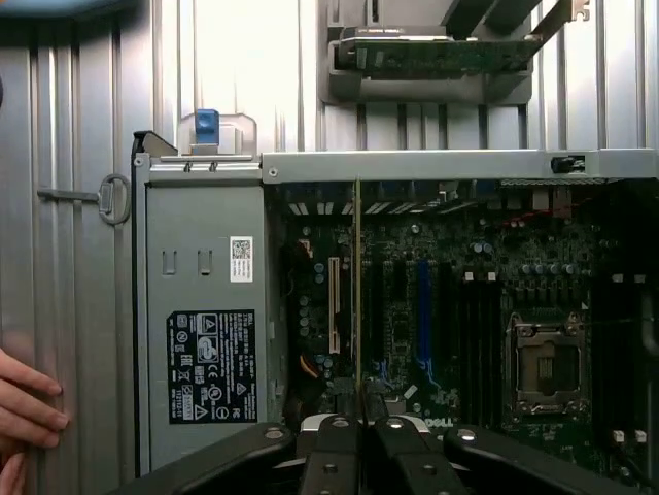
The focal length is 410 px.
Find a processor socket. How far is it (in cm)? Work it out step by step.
Pixel: (542, 360)
Edge pixels: (546, 321), (546, 414)
Size in the image = 414 - 321 = 93 px
Actual size: about 8.6 cm
Distance from the camera = focal length * actual size / size in the image = 410 * 8.6 / 93 = 37.9 cm
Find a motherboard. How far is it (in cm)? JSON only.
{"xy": [453, 309], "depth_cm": 37.3}
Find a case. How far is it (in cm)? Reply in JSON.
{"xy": [413, 166], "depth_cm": 22.5}
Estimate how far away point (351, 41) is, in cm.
31.8
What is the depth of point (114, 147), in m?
0.389
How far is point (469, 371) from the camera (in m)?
0.373
